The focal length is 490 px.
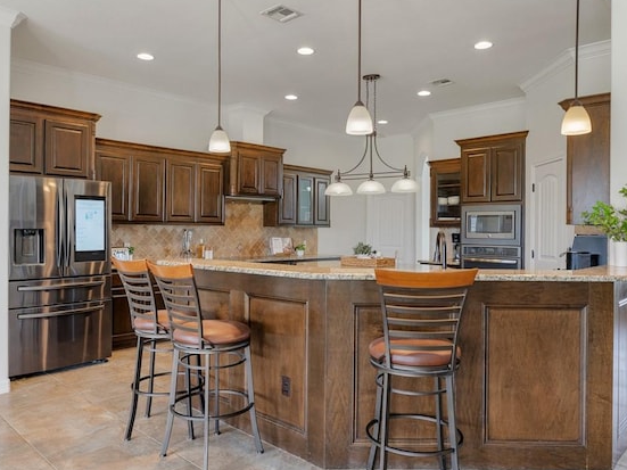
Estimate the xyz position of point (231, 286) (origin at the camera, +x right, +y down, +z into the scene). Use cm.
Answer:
(-53, 33, 316)

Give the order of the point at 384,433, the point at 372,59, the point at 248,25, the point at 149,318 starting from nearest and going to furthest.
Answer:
1. the point at 384,433
2. the point at 149,318
3. the point at 248,25
4. the point at 372,59

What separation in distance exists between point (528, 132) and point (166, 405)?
476cm

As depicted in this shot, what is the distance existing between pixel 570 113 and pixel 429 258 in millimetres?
4705

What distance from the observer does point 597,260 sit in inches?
148

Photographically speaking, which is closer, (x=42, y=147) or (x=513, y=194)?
(x=42, y=147)

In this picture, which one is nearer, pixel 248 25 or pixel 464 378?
pixel 464 378

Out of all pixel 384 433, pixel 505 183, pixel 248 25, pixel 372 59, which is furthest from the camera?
pixel 505 183

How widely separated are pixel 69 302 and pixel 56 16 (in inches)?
96.3

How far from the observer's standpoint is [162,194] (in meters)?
5.79

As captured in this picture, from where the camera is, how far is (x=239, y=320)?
3.10 metres

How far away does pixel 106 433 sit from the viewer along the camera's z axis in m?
3.16

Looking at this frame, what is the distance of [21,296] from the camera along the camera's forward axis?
4169mm

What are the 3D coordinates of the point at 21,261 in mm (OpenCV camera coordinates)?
(-2470, 222, 4165)

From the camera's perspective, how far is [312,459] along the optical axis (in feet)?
8.95

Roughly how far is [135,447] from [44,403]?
1209 millimetres

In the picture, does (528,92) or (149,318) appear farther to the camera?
(528,92)

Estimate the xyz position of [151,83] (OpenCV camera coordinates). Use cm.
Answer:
(-190, -178, 579)

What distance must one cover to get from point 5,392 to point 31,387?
19cm

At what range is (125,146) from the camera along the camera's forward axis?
17.9ft

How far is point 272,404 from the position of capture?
9.80ft

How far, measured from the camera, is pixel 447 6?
376 centimetres

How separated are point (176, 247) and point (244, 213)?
1.20m
